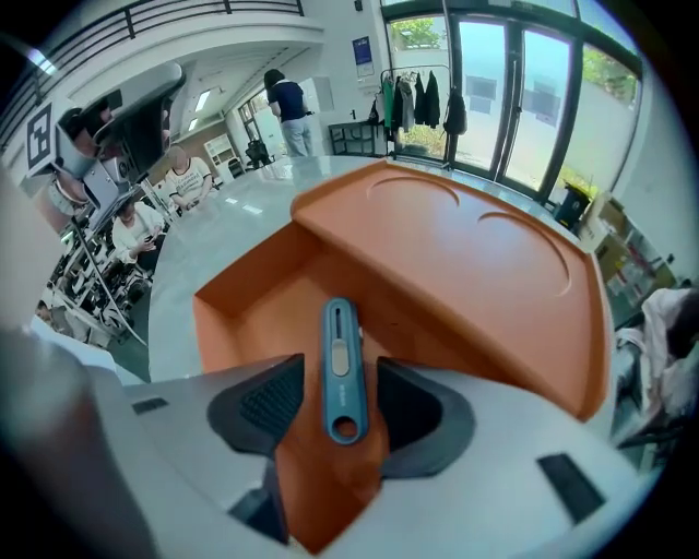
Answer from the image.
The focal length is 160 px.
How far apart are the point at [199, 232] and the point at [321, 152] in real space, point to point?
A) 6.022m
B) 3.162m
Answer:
B) 3.162m
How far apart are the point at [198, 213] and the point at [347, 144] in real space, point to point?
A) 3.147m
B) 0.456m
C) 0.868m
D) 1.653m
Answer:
A) 3.147m
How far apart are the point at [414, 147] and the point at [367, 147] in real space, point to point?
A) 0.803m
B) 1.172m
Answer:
A) 0.803m
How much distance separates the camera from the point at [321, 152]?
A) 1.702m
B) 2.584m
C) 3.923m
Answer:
B) 2.584m
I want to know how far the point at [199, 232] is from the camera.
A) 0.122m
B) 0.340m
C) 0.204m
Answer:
B) 0.340m
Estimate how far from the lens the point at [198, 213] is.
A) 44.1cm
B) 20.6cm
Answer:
A) 44.1cm
